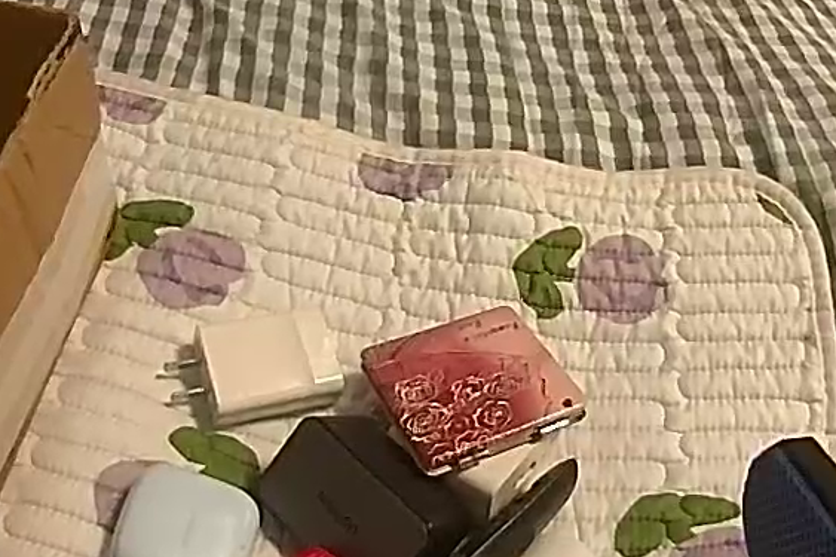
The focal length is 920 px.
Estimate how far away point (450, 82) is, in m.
0.49
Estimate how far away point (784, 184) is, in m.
0.42
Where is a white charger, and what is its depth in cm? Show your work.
Location: (265, 367)
Edges: (249, 319), (265, 416)
Span in the image = sqrt((265 - 249)**2 + (416 - 319)**2) = 98 px
Actual span ~ 4.0 cm
Distance from the camera = focal length * actual span / span in the image = 920 * 4.0 / 98 = 37.6 cm
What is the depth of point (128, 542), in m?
0.29
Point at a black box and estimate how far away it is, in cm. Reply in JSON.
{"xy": [361, 504], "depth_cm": 30.0}
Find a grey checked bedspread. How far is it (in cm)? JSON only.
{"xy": [516, 21], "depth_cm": 53.0}
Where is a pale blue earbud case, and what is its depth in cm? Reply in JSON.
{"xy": [180, 535], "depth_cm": 29.2}
